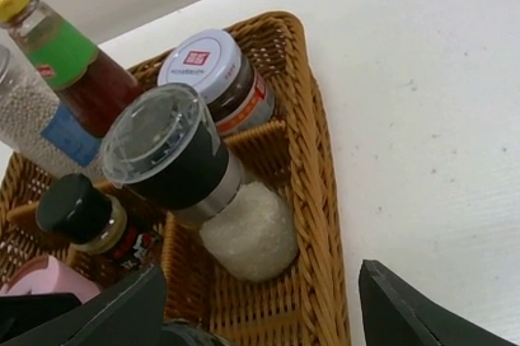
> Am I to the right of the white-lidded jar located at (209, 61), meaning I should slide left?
Yes.
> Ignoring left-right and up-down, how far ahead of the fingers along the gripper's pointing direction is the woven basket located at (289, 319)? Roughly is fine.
0.07 m.
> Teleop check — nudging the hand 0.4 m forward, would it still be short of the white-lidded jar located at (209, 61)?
No.
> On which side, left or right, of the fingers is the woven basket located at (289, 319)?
Right, as far as I can tell.
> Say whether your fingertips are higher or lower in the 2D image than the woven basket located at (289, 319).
In the 2D image, the fingertips appear higher than the woven basket located at (289, 319).
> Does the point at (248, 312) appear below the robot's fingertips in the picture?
Yes.
